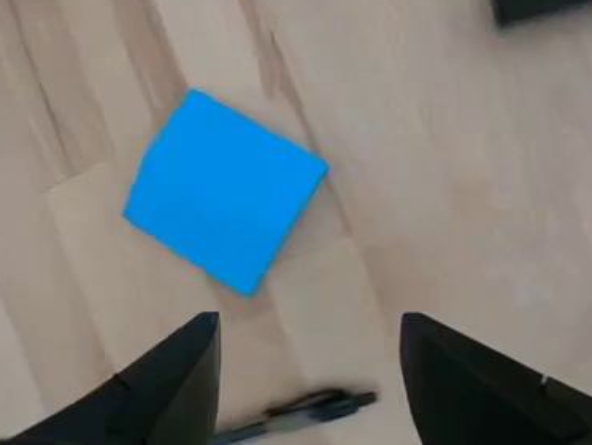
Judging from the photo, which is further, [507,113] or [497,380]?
[507,113]

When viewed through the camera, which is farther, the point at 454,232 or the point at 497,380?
the point at 454,232

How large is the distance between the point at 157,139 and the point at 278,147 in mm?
58

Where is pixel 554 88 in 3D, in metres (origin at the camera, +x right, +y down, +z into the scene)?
(0.110, -0.057, 0.230)

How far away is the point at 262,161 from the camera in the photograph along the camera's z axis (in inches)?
9.24

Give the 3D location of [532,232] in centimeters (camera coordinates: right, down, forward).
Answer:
(10.3, 0.5, 23.2)

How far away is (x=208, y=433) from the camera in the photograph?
0.089 m

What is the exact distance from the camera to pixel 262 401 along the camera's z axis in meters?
0.248

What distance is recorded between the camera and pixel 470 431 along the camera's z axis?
78mm

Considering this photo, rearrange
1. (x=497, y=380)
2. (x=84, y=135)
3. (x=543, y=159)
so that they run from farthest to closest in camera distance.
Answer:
(x=84, y=135)
(x=543, y=159)
(x=497, y=380)

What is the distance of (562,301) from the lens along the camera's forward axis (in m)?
0.232

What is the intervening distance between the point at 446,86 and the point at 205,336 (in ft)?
0.606

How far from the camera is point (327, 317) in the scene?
0.244m

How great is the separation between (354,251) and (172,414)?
181mm

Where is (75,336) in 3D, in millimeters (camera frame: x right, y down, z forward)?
(-116, 59, 259)

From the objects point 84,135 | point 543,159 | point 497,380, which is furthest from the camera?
point 84,135

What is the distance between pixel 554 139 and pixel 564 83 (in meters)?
0.024

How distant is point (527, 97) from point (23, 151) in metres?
0.244

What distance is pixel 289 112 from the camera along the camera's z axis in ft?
0.797

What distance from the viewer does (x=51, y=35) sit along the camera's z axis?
25.6 centimetres

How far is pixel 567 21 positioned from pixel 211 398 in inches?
8.72

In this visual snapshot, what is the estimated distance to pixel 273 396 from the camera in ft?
0.812
